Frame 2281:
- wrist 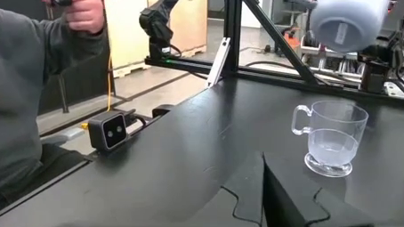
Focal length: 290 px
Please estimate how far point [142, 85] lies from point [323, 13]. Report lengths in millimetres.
3049
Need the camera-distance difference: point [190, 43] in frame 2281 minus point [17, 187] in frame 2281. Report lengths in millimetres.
2987
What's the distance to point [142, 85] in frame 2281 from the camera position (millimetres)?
3265
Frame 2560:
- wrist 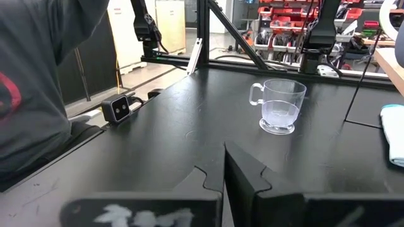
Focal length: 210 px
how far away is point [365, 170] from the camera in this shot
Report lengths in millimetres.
297
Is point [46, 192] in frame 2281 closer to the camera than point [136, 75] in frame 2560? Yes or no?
Yes.
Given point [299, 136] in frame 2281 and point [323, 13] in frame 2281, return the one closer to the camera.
point [323, 13] in frame 2281
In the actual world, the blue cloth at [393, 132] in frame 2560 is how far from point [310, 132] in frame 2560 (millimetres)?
131
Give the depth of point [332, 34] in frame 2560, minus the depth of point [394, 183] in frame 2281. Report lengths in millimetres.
213
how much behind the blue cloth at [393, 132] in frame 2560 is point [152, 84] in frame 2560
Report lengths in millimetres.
2450
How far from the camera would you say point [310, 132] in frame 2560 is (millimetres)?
382
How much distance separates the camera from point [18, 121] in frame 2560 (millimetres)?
522
